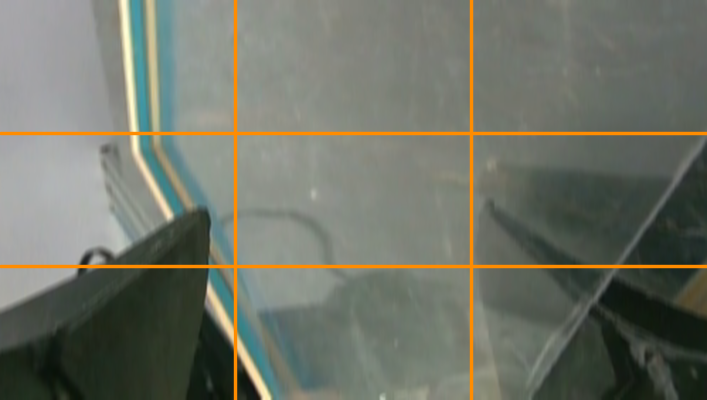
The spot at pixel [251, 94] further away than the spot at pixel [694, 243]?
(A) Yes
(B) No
A
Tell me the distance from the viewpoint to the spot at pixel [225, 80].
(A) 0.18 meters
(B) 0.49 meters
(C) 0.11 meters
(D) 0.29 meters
D
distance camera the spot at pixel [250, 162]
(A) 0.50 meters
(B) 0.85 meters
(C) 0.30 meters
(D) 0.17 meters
C
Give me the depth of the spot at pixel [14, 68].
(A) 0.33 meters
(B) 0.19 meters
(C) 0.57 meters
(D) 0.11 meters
C
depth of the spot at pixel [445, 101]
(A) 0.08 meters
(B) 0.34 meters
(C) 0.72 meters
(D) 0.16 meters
D
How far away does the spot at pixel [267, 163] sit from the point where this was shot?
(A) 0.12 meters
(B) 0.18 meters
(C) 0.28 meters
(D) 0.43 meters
C
